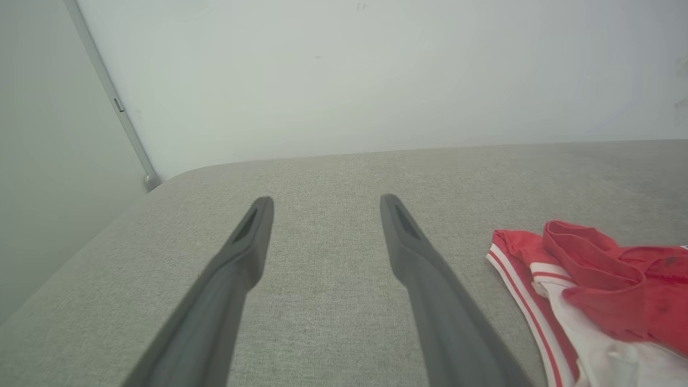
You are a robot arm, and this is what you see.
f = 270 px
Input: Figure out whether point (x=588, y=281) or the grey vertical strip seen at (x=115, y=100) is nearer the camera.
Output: point (x=588, y=281)
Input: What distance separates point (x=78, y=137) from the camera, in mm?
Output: ~611 mm
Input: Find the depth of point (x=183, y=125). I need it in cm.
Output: ~74 cm
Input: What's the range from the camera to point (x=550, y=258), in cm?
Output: ~21 cm
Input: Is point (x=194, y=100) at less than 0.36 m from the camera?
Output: no
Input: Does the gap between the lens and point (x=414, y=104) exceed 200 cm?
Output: no
